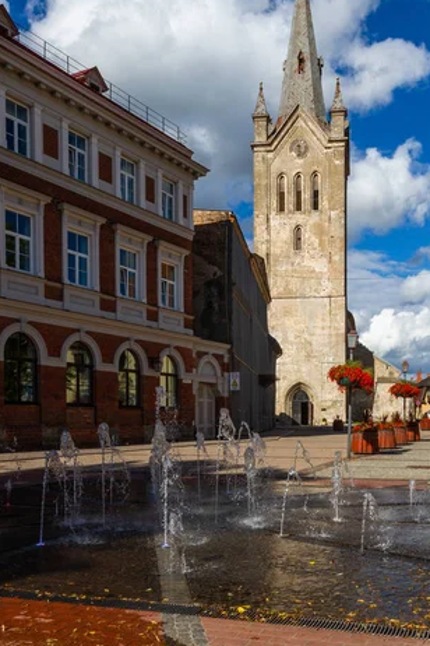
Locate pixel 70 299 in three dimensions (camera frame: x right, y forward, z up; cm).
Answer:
(-505, 2601, 81)

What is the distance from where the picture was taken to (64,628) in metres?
5.11

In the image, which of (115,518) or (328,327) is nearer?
(115,518)

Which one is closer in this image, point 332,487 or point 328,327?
point 332,487

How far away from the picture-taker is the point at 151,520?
33.1 feet

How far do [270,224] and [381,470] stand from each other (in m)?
52.4

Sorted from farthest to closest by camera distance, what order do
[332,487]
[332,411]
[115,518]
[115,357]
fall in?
[332,411], [115,357], [332,487], [115,518]

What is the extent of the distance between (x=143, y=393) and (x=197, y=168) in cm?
1073

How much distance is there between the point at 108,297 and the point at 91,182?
14.0ft

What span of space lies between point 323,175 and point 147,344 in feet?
137

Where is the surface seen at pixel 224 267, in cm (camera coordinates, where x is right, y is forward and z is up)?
(44, 3618, 269)

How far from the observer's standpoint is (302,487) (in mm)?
14002

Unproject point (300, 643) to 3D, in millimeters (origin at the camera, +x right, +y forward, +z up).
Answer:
(549, 4766, -2047)

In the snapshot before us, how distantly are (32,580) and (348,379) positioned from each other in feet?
59.4

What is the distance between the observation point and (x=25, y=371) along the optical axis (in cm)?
2400

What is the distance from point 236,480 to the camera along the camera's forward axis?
51.1 feet

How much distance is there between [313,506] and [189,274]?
2269 cm

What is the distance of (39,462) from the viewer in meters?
19.7

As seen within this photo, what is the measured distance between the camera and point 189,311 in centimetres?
3327

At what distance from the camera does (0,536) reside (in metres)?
8.99

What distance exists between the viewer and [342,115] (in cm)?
6836

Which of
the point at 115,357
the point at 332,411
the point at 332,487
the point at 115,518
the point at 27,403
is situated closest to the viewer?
the point at 115,518

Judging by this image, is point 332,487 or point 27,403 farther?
point 27,403
